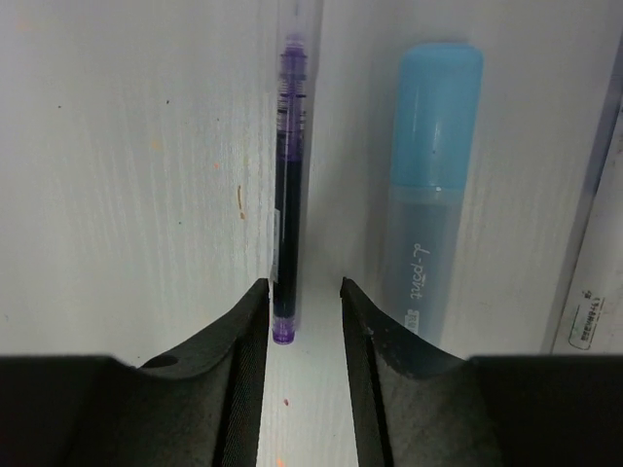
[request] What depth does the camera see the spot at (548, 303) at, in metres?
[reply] 0.141 m
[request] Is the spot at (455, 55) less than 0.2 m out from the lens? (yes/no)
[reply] yes
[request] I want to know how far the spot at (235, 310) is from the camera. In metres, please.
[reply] 0.109 m
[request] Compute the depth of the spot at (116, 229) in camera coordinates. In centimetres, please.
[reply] 16.2 cm
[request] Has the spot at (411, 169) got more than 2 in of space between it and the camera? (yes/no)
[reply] yes
